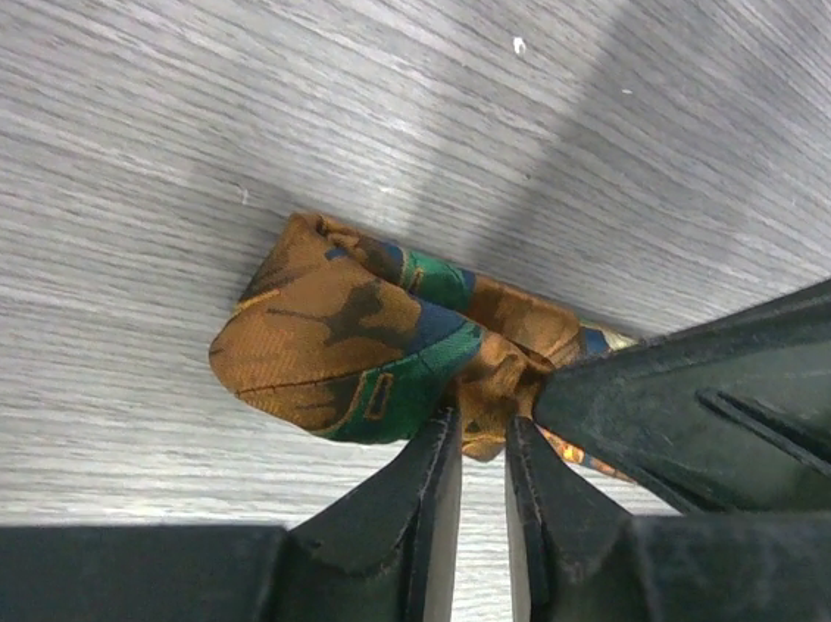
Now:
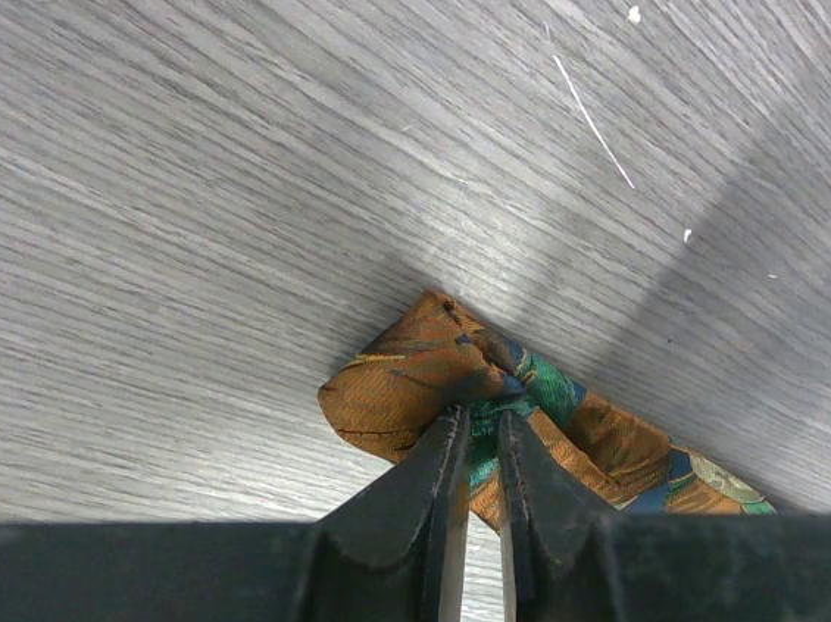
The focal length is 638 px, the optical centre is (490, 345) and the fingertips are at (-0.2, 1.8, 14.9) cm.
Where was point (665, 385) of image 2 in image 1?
[537, 230]
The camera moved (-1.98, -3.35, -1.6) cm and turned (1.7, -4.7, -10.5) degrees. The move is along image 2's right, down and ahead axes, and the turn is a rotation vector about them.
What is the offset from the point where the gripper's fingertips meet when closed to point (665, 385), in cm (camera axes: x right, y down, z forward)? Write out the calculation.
Same point in image 1: (537, 230)
Lens distortion: small
With the camera's turn undone = (537, 230) rotated by (-1.7, 4.7, 10.5) degrees = (608, 264)
Parallax in y = 264 - 385 = -121 px
Pixels from centre = 264 - 345 = -81 px
Depth = (focal length * move down - pixels from centre * move ahead) / parallax = (638 * (-3.35) - (-81) * (-1.6)) / (-121) = (-2137.3 - 129.6) / (-121) = -2266.9 / (-121) = 18.7 cm
Right of the camera = (x - centre x) * depth / focal length = (665 - 490) * 18.7 / 638 = 5.1 cm
Down from the camera = (y - centre y) * depth / focal length = (385 - 345) * 18.7 / 638 = 1.2 cm
Offset = (right, down, depth) - fingertips = (5.1, 1.2, 18.7) - (-0.2, 1.8, 14.9) = (5.3, -0.6, 3.8) cm
Would the fingertips close on that exact spot? no
